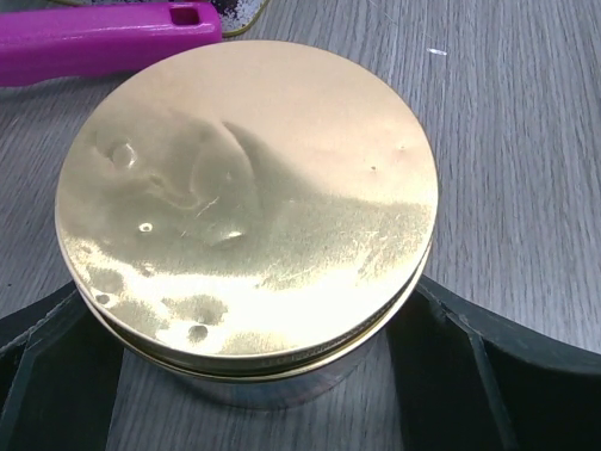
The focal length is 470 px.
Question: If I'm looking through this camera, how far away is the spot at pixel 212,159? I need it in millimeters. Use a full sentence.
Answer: The camera sees the spot at pixel 212,159 at a depth of 97 mm.

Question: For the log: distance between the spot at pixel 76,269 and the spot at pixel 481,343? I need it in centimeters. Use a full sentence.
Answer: The straight-line distance between the spot at pixel 76,269 and the spot at pixel 481,343 is 7.6 cm.

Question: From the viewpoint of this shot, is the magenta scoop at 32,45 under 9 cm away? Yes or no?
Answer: no

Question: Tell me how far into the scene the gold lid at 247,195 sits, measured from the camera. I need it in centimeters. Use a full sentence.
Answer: The gold lid at 247,195 sits 9.3 cm from the camera.

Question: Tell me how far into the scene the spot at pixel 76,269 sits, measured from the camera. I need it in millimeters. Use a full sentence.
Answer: The spot at pixel 76,269 has a depth from the camera of 86 mm.

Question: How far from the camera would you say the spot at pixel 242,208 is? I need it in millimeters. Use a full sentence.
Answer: In this image, the depth of the spot at pixel 242,208 is roughly 92 mm.

